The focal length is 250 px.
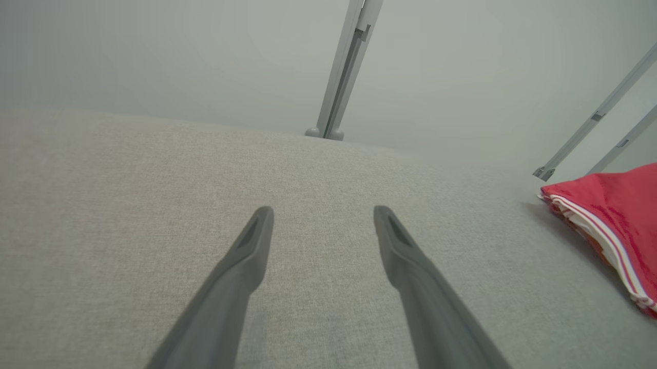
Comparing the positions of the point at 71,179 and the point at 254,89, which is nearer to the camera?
the point at 71,179

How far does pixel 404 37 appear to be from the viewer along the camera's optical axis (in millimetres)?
604

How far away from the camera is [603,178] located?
0.348 m

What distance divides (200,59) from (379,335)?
1.967ft

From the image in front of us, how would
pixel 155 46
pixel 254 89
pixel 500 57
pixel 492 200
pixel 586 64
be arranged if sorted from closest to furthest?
pixel 492 200, pixel 155 46, pixel 254 89, pixel 500 57, pixel 586 64

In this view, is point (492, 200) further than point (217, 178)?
Yes

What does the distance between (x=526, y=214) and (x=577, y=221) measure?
0.189 feet

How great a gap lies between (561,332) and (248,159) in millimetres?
342

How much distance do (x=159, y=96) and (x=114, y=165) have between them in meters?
0.417

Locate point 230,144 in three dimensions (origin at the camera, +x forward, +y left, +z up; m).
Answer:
(0.296, 0.118, 0.061)

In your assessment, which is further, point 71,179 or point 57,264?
point 71,179

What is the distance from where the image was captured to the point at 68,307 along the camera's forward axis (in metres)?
0.129

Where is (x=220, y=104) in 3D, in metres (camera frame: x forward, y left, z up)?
(0.588, 0.258, 0.215)

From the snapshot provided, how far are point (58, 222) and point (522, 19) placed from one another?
0.958m

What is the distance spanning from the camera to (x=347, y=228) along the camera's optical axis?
0.232 meters

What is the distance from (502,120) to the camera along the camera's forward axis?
2.785 feet

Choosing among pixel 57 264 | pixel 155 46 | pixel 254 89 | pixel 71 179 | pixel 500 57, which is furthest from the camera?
pixel 500 57

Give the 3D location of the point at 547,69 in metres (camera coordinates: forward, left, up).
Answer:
(0.750, -0.668, 0.389)

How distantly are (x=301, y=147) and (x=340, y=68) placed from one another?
0.376 m

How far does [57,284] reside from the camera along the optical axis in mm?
136

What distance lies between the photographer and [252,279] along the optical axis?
80mm

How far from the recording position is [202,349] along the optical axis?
56 mm

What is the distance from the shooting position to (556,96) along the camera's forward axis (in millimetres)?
826
